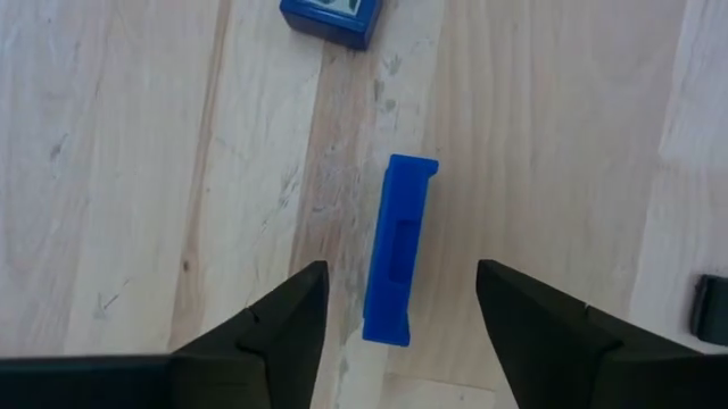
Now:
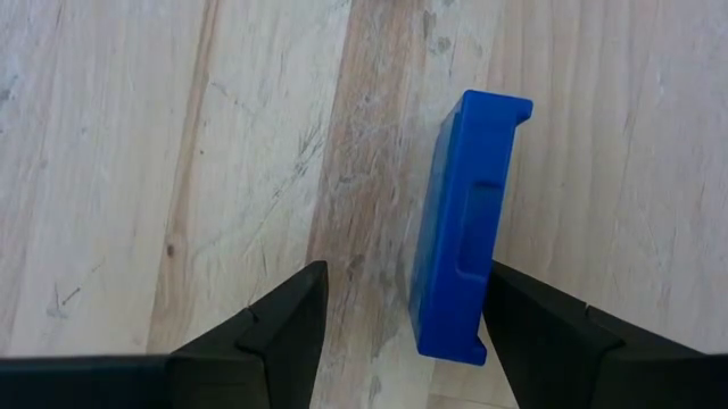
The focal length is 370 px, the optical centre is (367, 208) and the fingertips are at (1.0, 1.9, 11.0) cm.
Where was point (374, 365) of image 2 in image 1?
[343, 350]
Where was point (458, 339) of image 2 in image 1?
[392, 328]
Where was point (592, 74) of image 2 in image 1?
[504, 126]
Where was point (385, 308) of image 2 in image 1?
[349, 307]
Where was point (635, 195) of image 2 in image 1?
[539, 216]
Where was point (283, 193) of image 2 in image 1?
[270, 221]
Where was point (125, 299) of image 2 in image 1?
[152, 303]
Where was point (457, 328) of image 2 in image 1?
[391, 321]
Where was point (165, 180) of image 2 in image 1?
[180, 211]
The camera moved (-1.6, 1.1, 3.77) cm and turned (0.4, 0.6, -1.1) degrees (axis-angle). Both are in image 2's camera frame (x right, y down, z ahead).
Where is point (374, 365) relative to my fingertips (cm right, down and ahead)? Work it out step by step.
Match in image 1: (343, 350)
Lens distortion: small
With the camera's turn undone = (343, 350) rotated by (-0.4, -0.6, 1.1) degrees = (336, 353)
Disparity in x = 336 - 374 = -38 px
Pixels from centre = 336 - 367 = -31 px
Depth = (focal length × move right - pixels from centre × move ahead) / disparity = (370 × (-1.6) - (-31) × 3.77) / (-38) = (-592 - (-116.87)) / (-38) = -475.13 / (-38) = 12.5 cm
Right of the camera = (x - centre x) × depth / focal length = (374 - 367) × 12.5 / 370 = 0.2 cm
Down from the camera = (y - centre y) × depth / focal length = (365 - 208) × 12.5 / 370 = 5.3 cm
From the fingertips = (right, down, depth) - fingertips = (0.2, 5.3, 12.5) - (1.0, 1.9, 11.0) = (-0.8, 3.4, 1.5) cm
Between the fingers? no
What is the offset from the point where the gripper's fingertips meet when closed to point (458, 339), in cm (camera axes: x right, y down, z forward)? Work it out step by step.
Match in image 1: (392, 328)
Lens distortion: small
With the camera's turn undone = (392, 328) rotated by (-0.4, -0.6, 1.1) degrees = (386, 331)
Disparity in x = 386 - 458 = -72 px
Pixels from centre = 386 - 367 = 19 px
Depth = (focal length × move right - pixels from centre × move ahead) / disparity = (370 × (-1.6) - 19 × 3.77) / (-72) = (-592 - 71.63) / (-72) = -663.63 / (-72) = 9.2 cm
Right of the camera = (x - centre x) × depth / focal length = (458 - 367) × 9.2 / 370 = 2.3 cm
Down from the camera = (y - centre y) × depth / focal length = (339 - 208) × 9.2 / 370 = 3.3 cm
From the fingertips = (right, down, depth) - fingertips = (2.3, 3.3, 9.2) - (1.0, 1.9, 11.0) = (1.3, 1.4, -1.8) cm
Between the fingers? yes
